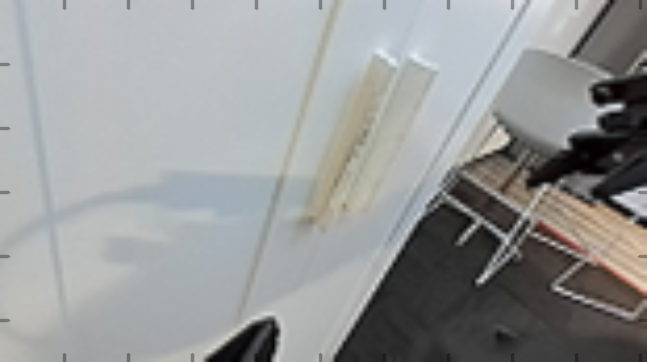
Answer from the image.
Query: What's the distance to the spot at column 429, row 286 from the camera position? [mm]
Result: 1759
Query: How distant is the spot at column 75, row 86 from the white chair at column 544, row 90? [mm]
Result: 1774
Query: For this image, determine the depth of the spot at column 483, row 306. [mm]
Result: 1760
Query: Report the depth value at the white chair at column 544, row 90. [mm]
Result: 1509
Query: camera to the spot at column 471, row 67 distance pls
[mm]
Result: 502
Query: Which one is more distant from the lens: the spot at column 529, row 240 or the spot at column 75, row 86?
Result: spot at column 529, row 240
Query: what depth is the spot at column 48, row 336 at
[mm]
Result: 285
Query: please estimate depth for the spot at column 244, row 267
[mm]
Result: 434
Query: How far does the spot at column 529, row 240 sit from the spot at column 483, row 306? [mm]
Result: 917
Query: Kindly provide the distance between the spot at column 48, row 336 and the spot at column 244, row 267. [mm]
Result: 200
